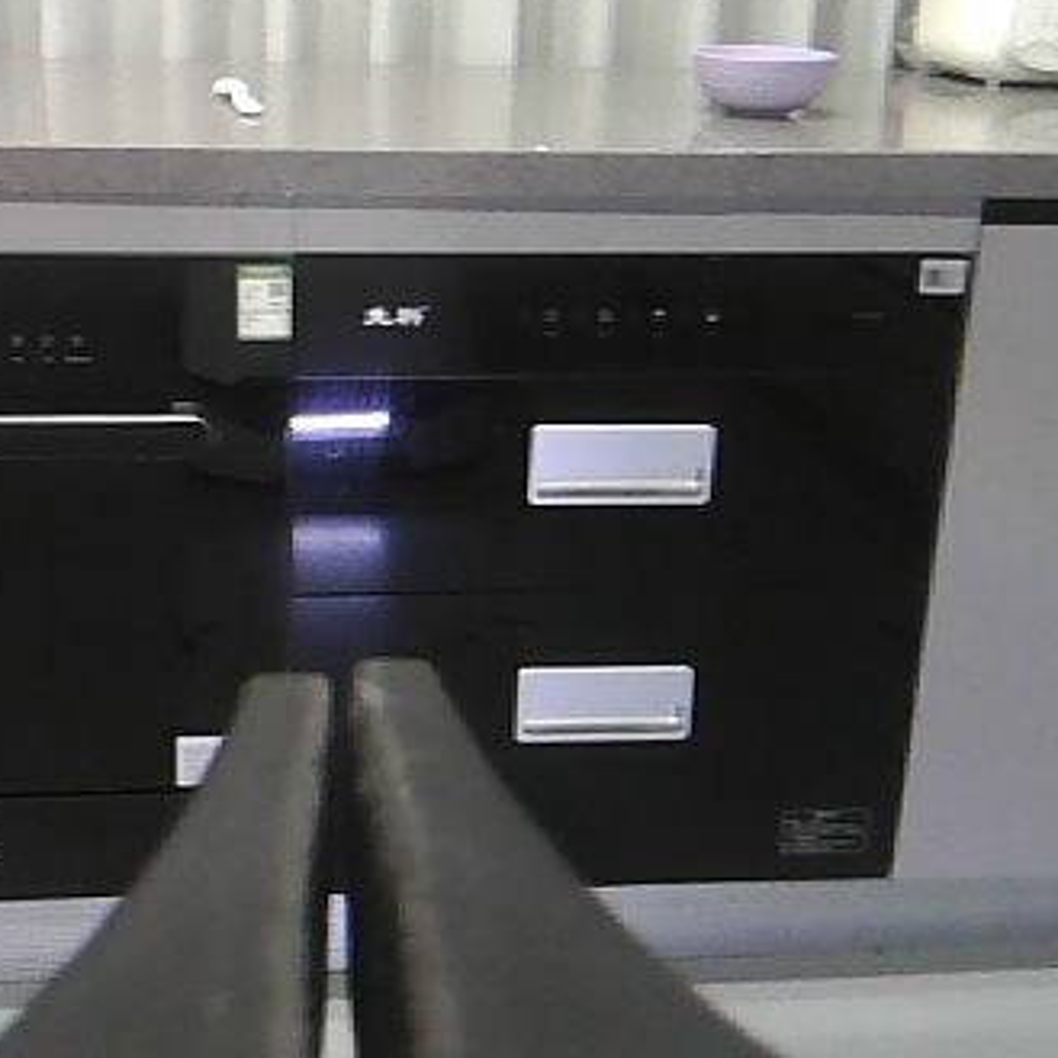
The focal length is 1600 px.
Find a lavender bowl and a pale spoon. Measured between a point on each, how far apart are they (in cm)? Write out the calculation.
Lavender bowl: pixel (770, 78), depth: about 146.3 cm
Pale spoon: pixel (239, 91), depth: about 153.0 cm
Offset across the image: about 48.8 cm
Depth offset = 153.0 - 146.3 = 6.7 cm
Straight-line distance = sqrt(offset across the image^2 + depth offset^2) = sqrt(48.8^2 + 6.7^2) = 49.3 cm
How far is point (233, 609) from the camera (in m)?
1.42
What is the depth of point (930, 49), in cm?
184.9
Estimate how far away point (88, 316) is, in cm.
132.3
